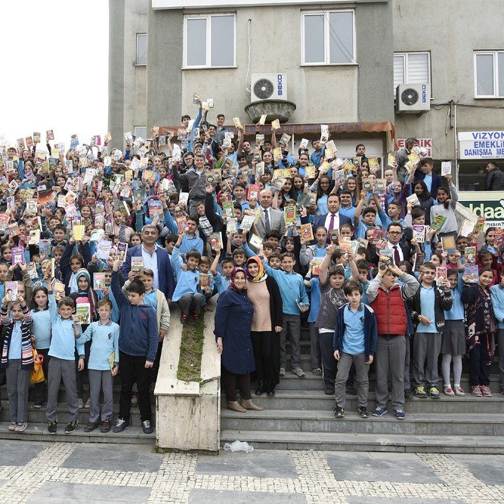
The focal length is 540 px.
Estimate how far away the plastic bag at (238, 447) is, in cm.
645.3
